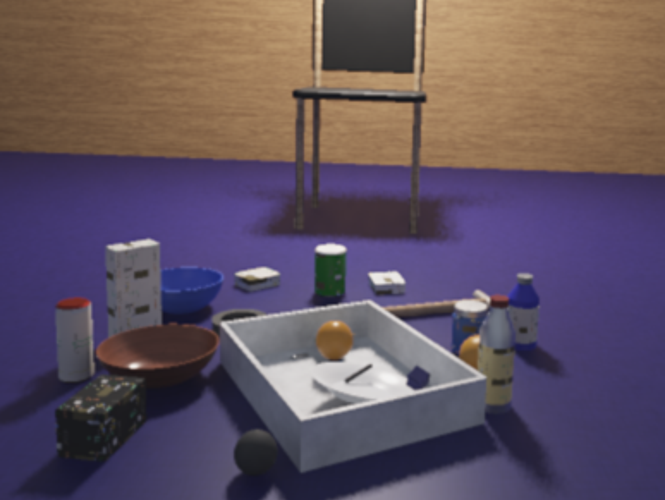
- Quick one: depth of the can located at (x=74, y=339)?
- approx. 4.1 ft
- Quick one: depth of the bottle located at (x=497, y=356)?
- approx. 3.6 ft
- Quick one: depth of the ball located at (x=255, y=452)?
- approx. 3.1 ft
